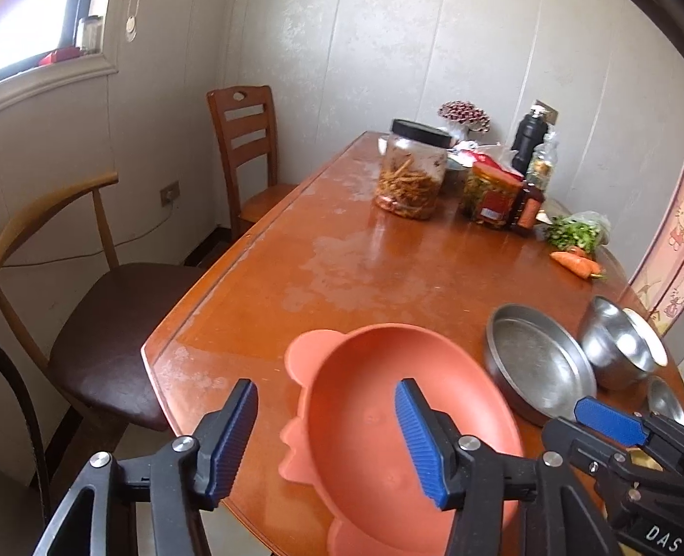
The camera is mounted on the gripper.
Query: The point at (x=157, y=204) or the point at (x=351, y=200): which one is nearer the camera?
Result: The point at (x=351, y=200) is nearer.
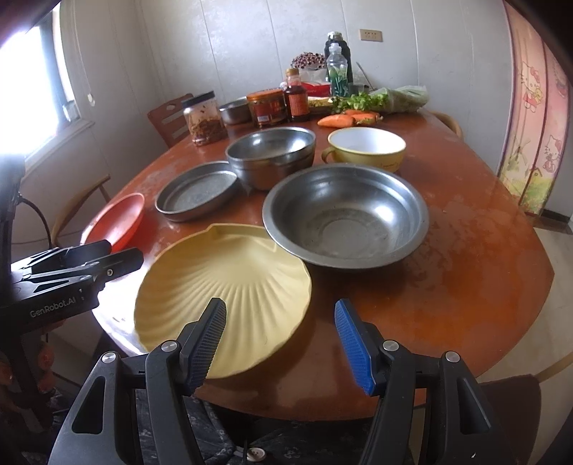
Query: The point at (x=230, y=285) or the point at (x=265, y=109): which one is nearer the camera?
Result: The point at (x=230, y=285) is nearer.
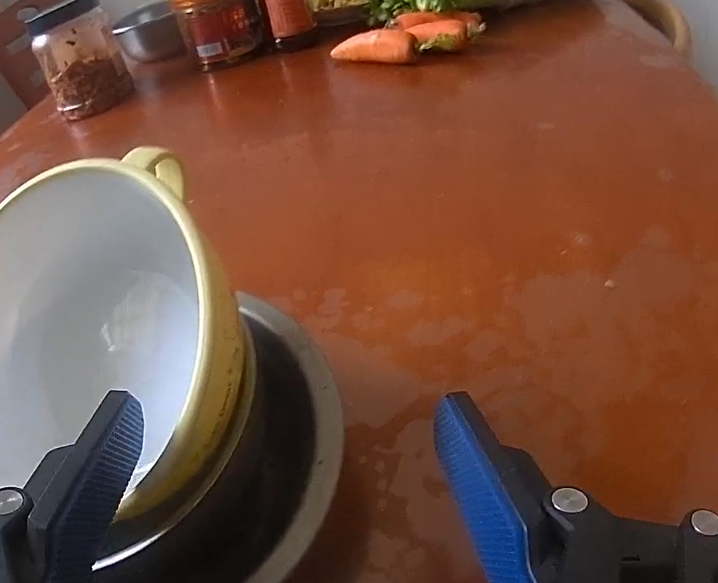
Query: The point at (x=13, y=483) or the point at (x=381, y=206): which one is nearer the camera?
Result: The point at (x=13, y=483) is nearer.
